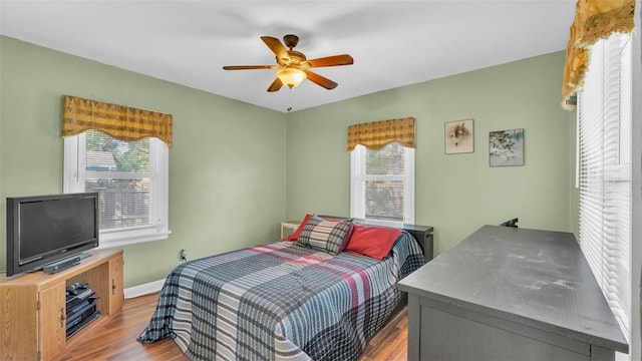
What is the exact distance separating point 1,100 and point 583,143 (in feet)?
14.2

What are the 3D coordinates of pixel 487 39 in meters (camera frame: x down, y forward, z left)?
(-1.17, 2.38, -1.37)

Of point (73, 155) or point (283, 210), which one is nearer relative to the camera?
point (73, 155)

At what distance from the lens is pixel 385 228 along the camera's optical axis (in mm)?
2994

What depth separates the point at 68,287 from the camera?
2518mm

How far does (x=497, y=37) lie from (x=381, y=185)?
1981 mm

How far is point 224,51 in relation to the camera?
2605 millimetres

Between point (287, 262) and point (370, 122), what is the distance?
2.14 meters

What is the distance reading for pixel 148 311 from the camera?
9.25ft

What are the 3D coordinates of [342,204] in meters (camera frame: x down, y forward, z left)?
(0.34, 4.09, -0.31)

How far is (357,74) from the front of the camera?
3146 millimetres

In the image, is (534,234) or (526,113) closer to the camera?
(534,234)

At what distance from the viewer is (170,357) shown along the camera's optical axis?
2100mm

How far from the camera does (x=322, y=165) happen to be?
14.2 feet

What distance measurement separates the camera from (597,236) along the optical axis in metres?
1.25

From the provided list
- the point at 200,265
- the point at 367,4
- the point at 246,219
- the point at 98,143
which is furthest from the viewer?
the point at 246,219

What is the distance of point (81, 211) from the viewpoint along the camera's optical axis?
2.55m

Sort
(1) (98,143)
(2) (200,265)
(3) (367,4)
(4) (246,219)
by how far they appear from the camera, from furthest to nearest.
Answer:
1. (4) (246,219)
2. (1) (98,143)
3. (2) (200,265)
4. (3) (367,4)

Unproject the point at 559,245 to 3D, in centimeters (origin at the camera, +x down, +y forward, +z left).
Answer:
(38, 170, -141)

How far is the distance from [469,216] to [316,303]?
79.7 inches

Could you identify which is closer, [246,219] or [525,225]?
[525,225]

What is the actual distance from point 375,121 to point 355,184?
87 cm

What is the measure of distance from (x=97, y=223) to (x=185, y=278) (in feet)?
3.85
